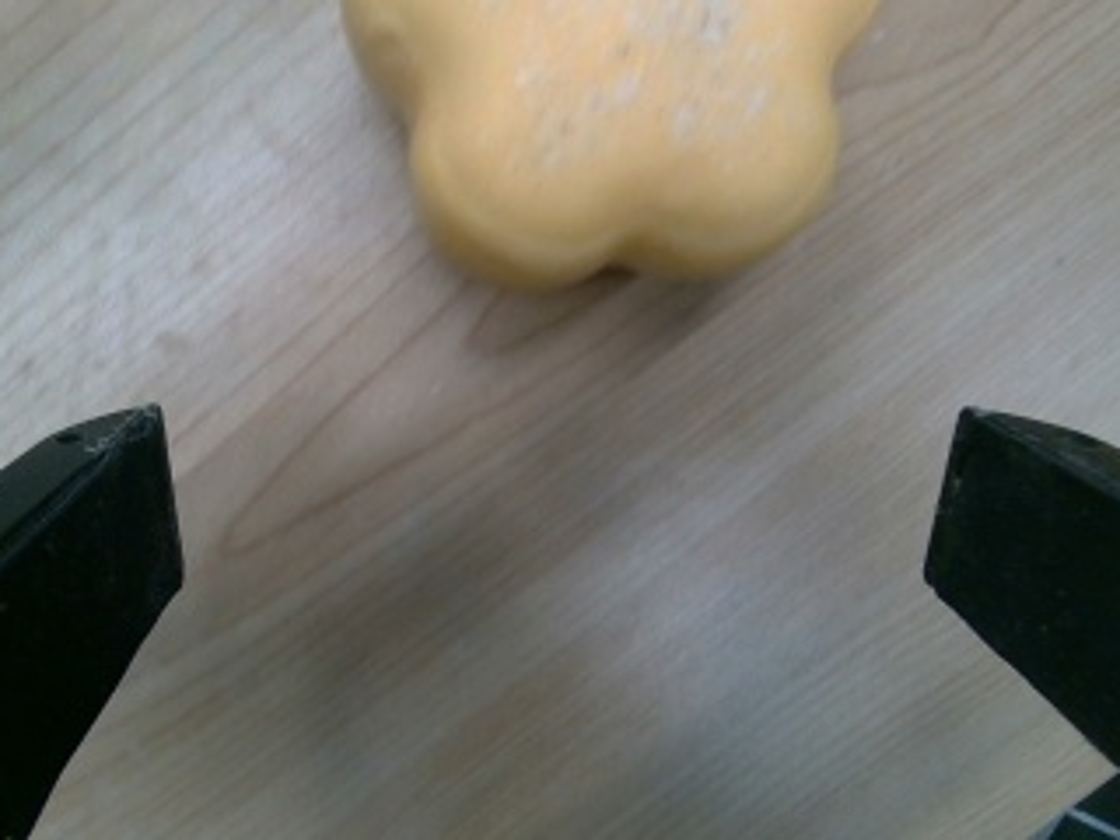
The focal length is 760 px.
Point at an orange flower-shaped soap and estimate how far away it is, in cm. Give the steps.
Pixel: (624, 120)
Endpoints: (411, 143), (838, 143)
Apparent size = 838 - 411 = 427 px
True size ~ 4.8 cm
Depth = focal length * true size / apparent size = 760 * 4.8 / 427 = 8.5 cm
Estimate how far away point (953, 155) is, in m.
0.12
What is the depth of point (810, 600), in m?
0.12
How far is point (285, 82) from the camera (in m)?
0.11
